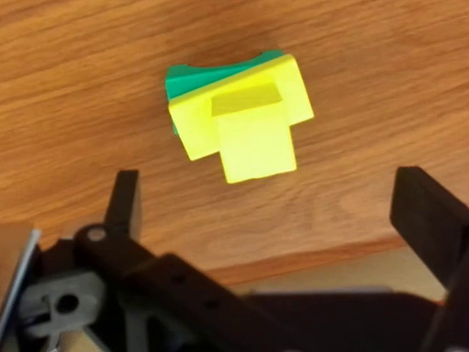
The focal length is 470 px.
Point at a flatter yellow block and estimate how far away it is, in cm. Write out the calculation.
Pixel: (248, 109)
Opposite edges: (244, 88), (262, 177)
Size in the image = √((262 - 244)² + (177 - 88)²) = 91 px
Actual size ≈ 3.8 cm
Depth = focal length · actual size / size in the image = 470 · 3.8 / 91 = 19.6 cm
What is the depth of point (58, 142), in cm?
26.5
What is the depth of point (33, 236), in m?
0.111
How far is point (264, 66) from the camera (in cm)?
20.6
